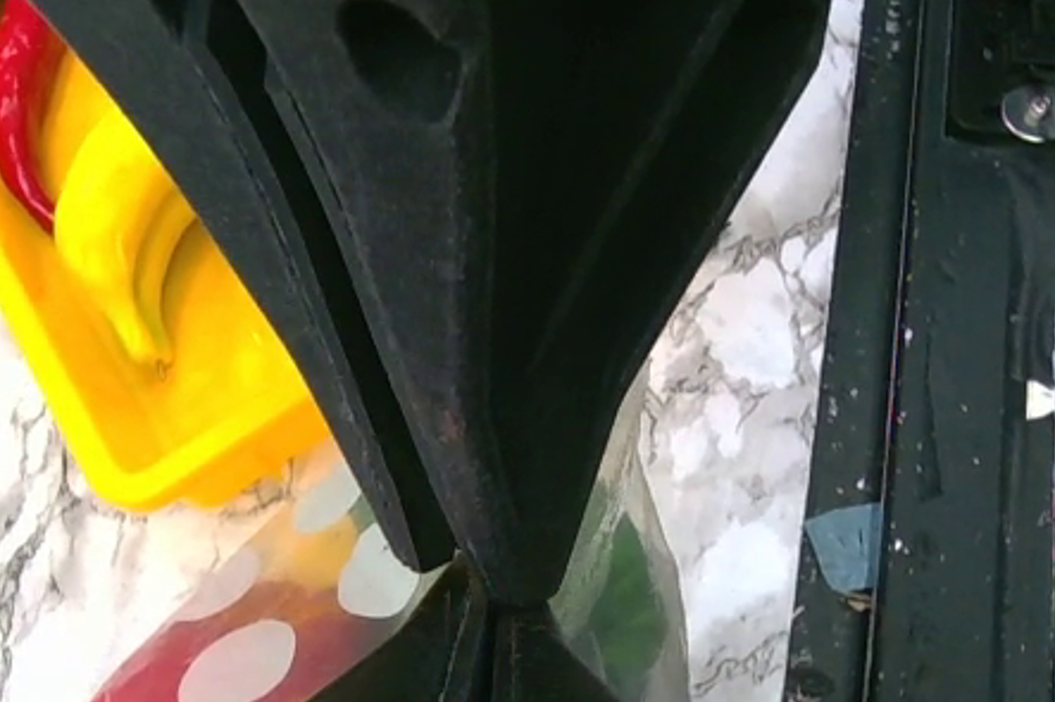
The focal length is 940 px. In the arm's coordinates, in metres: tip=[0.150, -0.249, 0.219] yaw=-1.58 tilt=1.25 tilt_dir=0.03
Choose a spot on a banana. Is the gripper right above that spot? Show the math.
Banana: pixel (125, 215)
Going straight down, the gripper lands at: (490, 592)
Gap right in the image ≈ -0.165 m
Gap up in the image ≈ 0.186 m
Image right, in the arm's axes = (cos(yaw), sin(yaw)) = (cos(-1.58), sin(-1.58)) = (-0.009, -1.000)
Image up, in the arm's axes = (-sin(yaw), cos(yaw)) = (1.000, -0.009)
Move = gap right · image right + gap up · image up = -0.165 · (-0.009, -1.000) + 0.186 · (1.000, -0.009) = (0.187, 0.163) m
Target = tip + move = (0.150, -0.249) + (0.187, 0.163) = (0.337, -0.086) m
Length of the move = √(0.187² + 0.163²) = 0.248 m
Lined up (within 0.02 m)? 0.248 ≥ 0.02, so no
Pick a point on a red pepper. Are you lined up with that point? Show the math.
Red pepper: pixel (29, 48)
Going straight down, the gripper lands at: (490, 592)
Gap right in the image ≈ -0.244 m
Gap up in the image ≈ 0.304 m
Image right, in the arm's axes = (cos(yaw), sin(yaw)) = (cos(-1.58), sin(-1.58)) = (-0.009, -1.000)
Image up, in the arm's axes = (-sin(yaw), cos(yaw)) = (1.000, -0.009)
Move = gap right · image right + gap up · image up = -0.244 · (-0.009, -1.000) + 0.304 · (1.000, -0.009) = (0.306, 0.241) m
Target = tip + move = (0.150, -0.249) + (0.306, 0.241) = (0.456, -0.008) m
Length of the move = √(0.306² + 0.241²) = 0.390 m
Lined up (within 0.02 m)? 0.390 ≥ 0.02, so no
